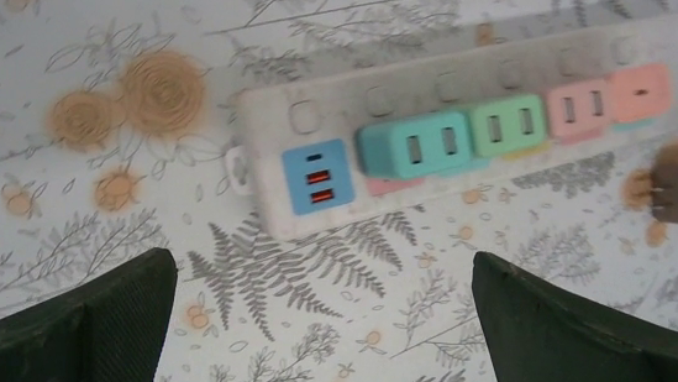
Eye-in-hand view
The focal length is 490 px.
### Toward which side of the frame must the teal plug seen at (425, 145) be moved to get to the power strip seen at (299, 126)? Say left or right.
left

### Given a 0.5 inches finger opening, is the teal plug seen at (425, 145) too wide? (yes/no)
yes

